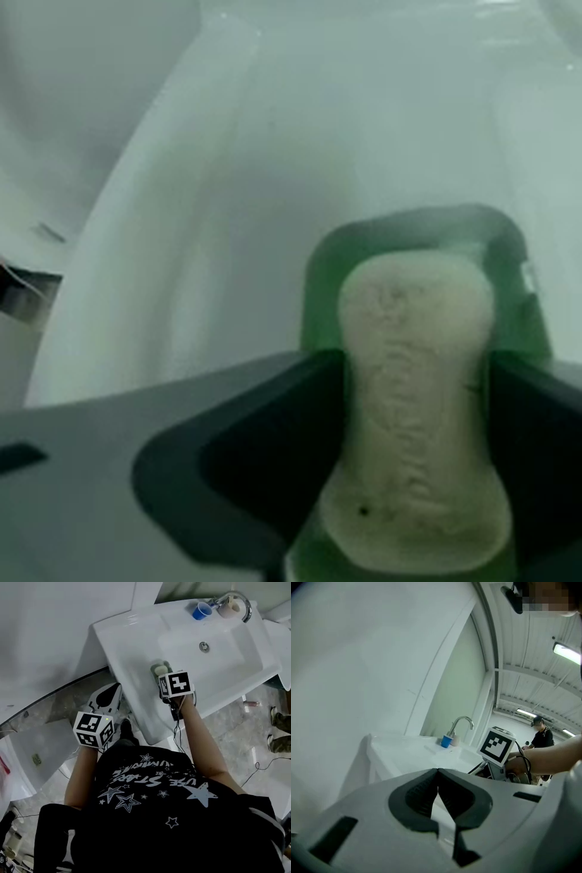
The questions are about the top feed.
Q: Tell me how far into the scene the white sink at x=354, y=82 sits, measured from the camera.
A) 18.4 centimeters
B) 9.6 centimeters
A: A
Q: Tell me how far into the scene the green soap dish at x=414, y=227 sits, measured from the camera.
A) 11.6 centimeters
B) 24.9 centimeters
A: A
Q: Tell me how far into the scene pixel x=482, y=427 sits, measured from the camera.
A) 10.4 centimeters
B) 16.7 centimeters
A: A
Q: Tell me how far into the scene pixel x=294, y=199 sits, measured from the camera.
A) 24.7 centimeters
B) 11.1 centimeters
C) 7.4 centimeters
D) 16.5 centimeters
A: D
